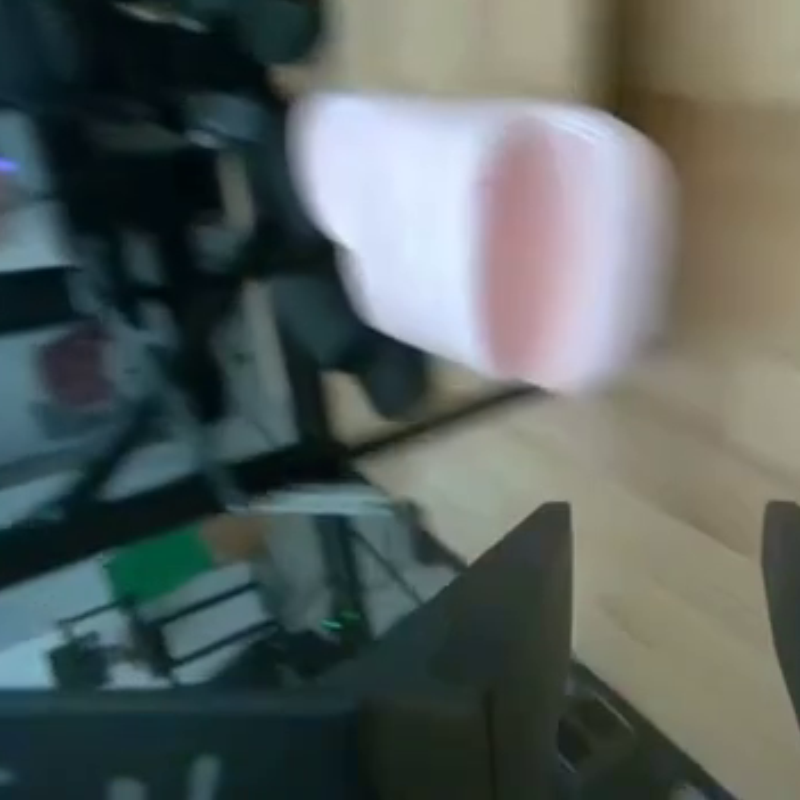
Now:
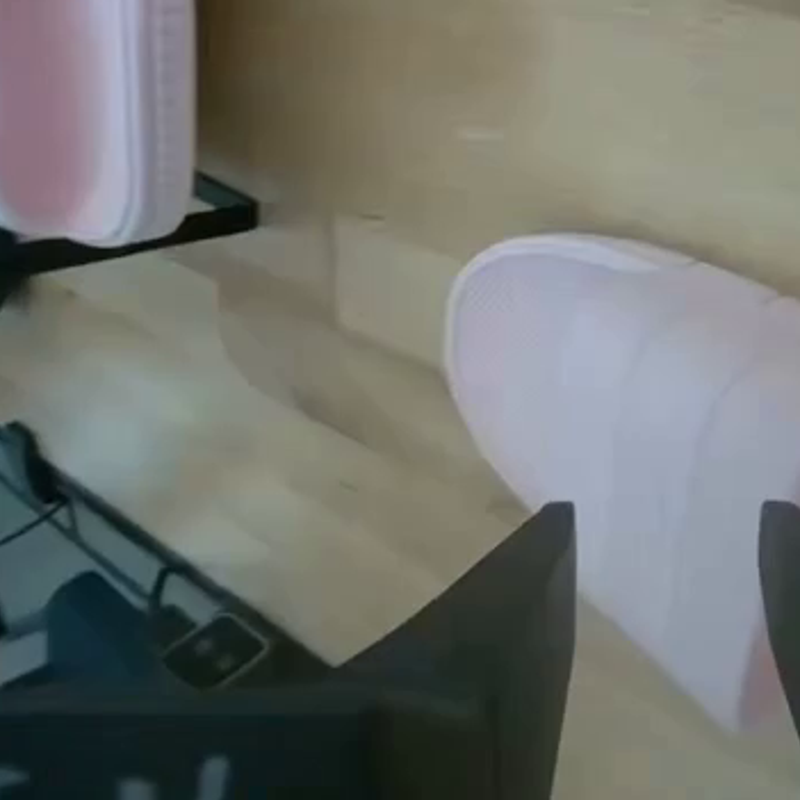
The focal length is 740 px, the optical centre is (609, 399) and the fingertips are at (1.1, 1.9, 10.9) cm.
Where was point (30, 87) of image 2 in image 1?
[529, 275]
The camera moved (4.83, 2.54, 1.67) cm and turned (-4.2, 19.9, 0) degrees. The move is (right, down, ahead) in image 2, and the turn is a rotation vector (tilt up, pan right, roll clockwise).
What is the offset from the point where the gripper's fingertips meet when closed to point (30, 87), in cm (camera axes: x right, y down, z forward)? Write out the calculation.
In image 1: (529, 275)
Lens distortion: small
With the camera's turn undone = (529, 275) rotated by (4.2, -19.9, 0) degrees = (243, 201)
Shift in x = 243 − 30 = 213 px
Pixels from centre = 243 − 609 = -366 px
Depth = (focal length × move right − pixels from centre × move ahead) ÷ shift = (740 × 4.83 − (-366) × 1.67) ÷ 213 = (3574.2 − (-611.22)) ÷ 213 = 4185.42 ÷ 213 = 19.6 cm
Right of the camera ≈ -15.6 cm
Down from the camera ≈ -8.4 cm
Offset = (right, down, depth) − fingertips = (-15.6, -8.4, 19.6) − (1.1, 1.9, 10.9) = (-16.7, -10.3, 8.7) cm
Would the fingertips close on that exact spot? no
